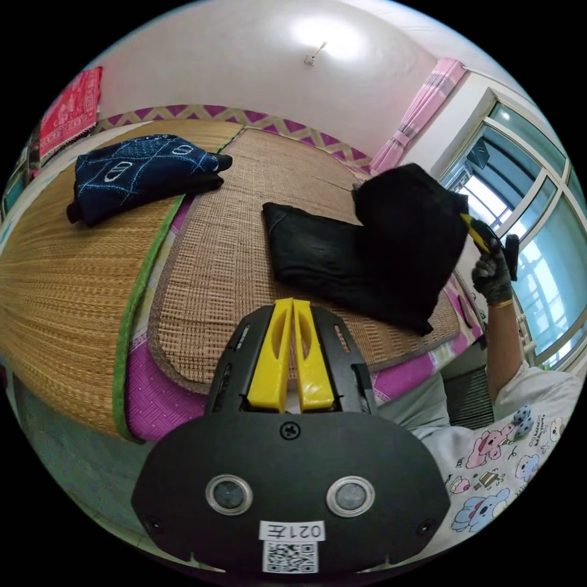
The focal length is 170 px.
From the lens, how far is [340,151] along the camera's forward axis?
1.628m

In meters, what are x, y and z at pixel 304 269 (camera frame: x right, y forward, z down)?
(0.012, 0.288, -0.049)

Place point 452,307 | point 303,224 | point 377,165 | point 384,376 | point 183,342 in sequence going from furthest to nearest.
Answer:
point 377,165 > point 452,307 > point 303,224 > point 384,376 > point 183,342

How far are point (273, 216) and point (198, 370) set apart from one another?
31.6cm

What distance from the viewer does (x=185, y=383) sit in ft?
0.518

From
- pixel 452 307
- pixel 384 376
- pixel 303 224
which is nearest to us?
pixel 384 376

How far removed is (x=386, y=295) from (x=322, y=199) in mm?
398

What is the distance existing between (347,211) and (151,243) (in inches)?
22.90

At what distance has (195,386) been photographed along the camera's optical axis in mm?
162

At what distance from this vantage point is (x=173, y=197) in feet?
0.972

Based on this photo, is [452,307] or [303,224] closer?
[303,224]

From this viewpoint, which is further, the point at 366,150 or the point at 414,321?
the point at 366,150

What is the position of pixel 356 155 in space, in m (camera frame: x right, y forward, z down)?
(0.754, 1.665, -1.812)

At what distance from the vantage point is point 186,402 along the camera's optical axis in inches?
6.32

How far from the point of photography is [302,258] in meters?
0.302

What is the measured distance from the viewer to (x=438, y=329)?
0.423 meters

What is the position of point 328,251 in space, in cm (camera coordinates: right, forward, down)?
(6.5, 34.7, -9.9)

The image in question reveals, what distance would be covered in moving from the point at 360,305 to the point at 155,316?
32.4 cm

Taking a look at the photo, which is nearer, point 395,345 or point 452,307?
point 395,345

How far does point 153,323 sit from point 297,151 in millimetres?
1365

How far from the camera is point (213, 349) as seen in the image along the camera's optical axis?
0.633ft

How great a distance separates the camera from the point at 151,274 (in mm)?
219

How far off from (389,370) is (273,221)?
0.367m
